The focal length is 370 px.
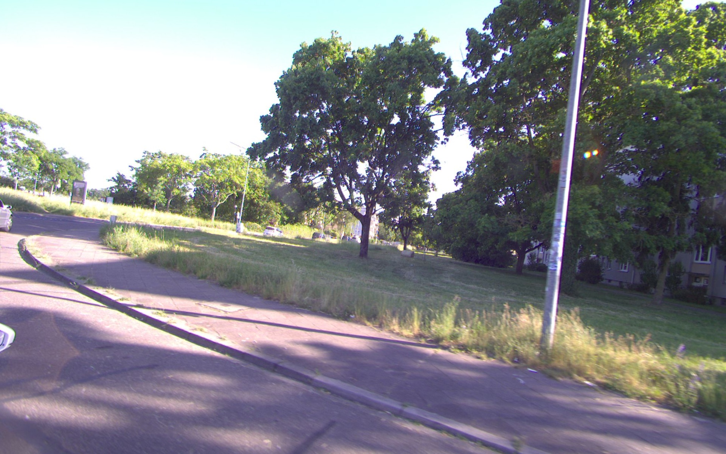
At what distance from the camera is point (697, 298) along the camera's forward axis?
1042 inches

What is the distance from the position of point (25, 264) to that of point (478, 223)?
47.4ft

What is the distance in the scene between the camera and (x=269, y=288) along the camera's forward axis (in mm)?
7505

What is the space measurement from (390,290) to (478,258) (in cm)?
4629

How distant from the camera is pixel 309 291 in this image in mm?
7834

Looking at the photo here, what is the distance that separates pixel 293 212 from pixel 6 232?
502 inches

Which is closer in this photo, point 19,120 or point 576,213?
point 576,213

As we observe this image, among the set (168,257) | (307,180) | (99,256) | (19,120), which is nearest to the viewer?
(168,257)

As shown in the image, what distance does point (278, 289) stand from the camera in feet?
24.4

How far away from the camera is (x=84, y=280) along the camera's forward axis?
7.26 m

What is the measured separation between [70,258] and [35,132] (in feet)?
180

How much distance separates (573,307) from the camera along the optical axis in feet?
45.8

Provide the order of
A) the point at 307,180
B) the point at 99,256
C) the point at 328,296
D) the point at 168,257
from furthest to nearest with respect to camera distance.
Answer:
the point at 307,180
the point at 99,256
the point at 168,257
the point at 328,296

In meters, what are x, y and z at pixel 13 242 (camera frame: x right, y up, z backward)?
(-11.30, -0.16, -12.01)

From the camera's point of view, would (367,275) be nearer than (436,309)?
No

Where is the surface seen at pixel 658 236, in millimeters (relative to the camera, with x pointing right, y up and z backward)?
(17864, 50, -22719)

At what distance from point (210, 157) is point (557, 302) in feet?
230

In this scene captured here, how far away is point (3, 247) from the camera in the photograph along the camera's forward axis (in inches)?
426

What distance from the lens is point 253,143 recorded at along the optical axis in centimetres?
2434

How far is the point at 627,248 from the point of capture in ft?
61.1

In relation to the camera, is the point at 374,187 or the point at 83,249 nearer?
the point at 83,249

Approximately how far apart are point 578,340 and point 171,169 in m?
60.1

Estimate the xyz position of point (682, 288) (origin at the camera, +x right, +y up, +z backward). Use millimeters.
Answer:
(28008, -4360, -32854)
